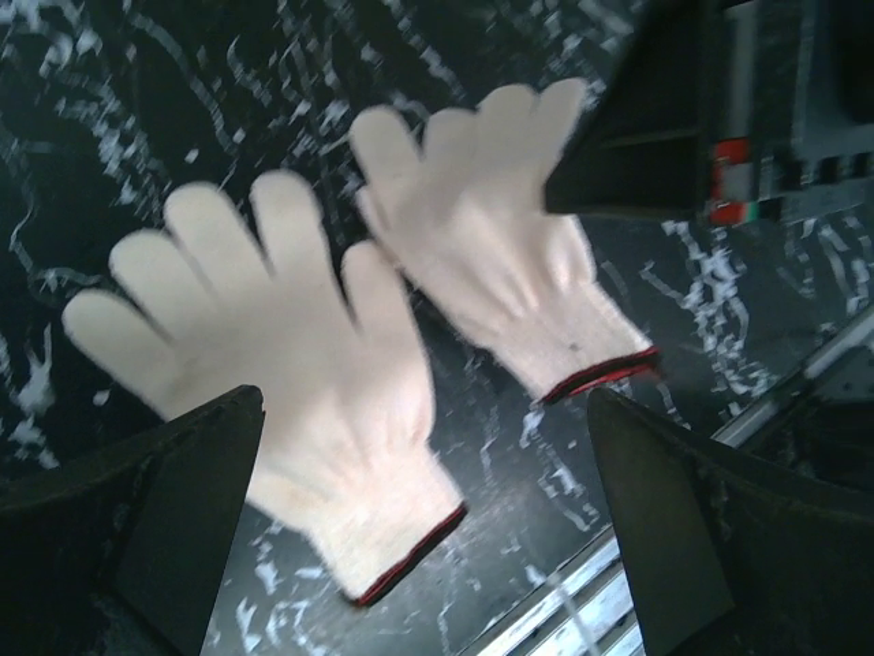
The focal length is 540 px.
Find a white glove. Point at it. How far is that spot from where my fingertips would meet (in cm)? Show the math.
Where the fingertips would meet: pixel (423, 400), depth: about 14.9 cm
White glove: pixel (238, 313), depth: about 26.0 cm
Ahead = object depth - fingertip depth = 26.0 - 14.9 = 11.1 cm
Right of the fingertips: about -9.1 cm
Down from the fingertips: about -2.8 cm
Total distance = sqrt(ahead^2 + right^2 + down^2) = sqrt(11.1^2 + (-9.1)^2 + (-2.8)^2) = 14.6 cm
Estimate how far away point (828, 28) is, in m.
0.110
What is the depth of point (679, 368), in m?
0.358
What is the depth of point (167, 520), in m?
0.097
